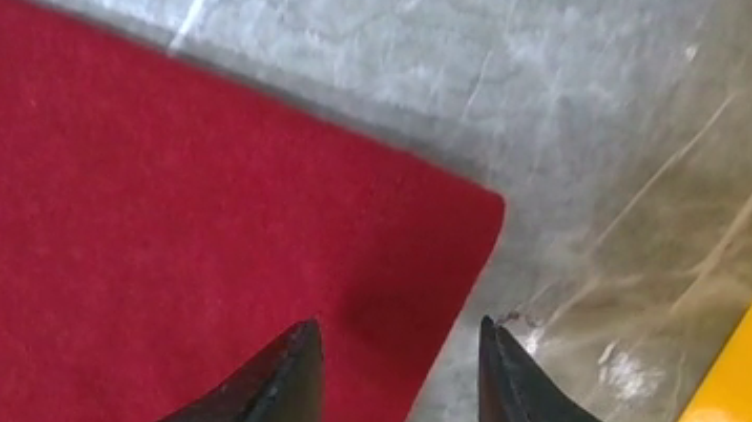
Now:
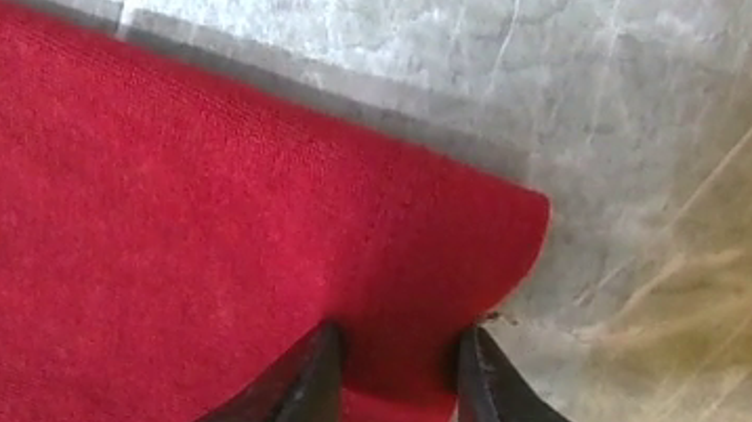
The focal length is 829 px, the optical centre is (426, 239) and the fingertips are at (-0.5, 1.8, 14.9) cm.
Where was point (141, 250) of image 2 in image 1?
[146, 245]
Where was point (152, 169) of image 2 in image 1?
[174, 162]
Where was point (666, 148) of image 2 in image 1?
[589, 188]
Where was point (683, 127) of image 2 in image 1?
[602, 173]
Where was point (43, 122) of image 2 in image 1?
[86, 116]
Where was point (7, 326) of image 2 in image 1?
[12, 312]
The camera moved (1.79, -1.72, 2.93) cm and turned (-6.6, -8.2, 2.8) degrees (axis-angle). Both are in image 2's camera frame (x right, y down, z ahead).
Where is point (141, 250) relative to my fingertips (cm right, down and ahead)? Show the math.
In image 1: (146, 245)
Lens distortion: small
Corrected for the turn = (146, 245) rotated by (6.6, 8.2, -2.8) degrees = (270, 161)
Disparity in x = 270 - 141 = 129 px
Pixels from centre = 270 - 426 = -156 px
Depth = (focal length · move right - pixels from centre · move ahead) / disparity = (829 · 1.79 - (-156) · 2.93) / 129 = (1483.91 - (-457.08)) / 129 = 1940.99 / 129 = 15.0 cm
Right of the camera = (x - centre x) · depth / focal length = (141 - 426) · 15.0 / 829 = -5.2 cm
Down from the camera = (y - centre y) · depth / focal length = (250 - 239) · 15.0 / 829 = 0.2 cm
Offset = (right, down, depth) - fingertips = (-5.2, 0.2, 15.0) - (-0.5, 1.8, 14.9) = (-4.7, -1.6, 0.1) cm
Would closing now pinch that exact spot? maybe
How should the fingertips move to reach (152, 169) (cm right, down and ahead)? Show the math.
In image 1: (174, 162)
Lens distortion: small
Corrected for the turn = (174, 162) rotated by (6.6, 8.2, -2.8) degrees = (290, 78)
Disparity in x = 290 - 152 = 138 px
Pixels from centre = 290 - 426 = -136 px
Depth = (focal length · move right - pixels from centre · move ahead) / disparity = (829 · 1.79 - (-136) · 2.93) / 138 = (1483.91 - (-398.48)) / 138 = 1882.39 / 138 = 13.6 cm
Right of the camera = (x - centre x) · depth / focal length = (152 - 426) · 13.6 / 829 = -4.5 cm
Down from the camera = (y - centre y) · depth / focal length = (169 - 239) · 13.6 / 829 = -1.1 cm
Offset = (right, down, depth) - fingertips = (-4.5, -1.1, 13.6) - (-0.5, 1.8, 14.9) = (-4.0, -2.9, -1.3) cm
Would closing now pinch that exact spot? no
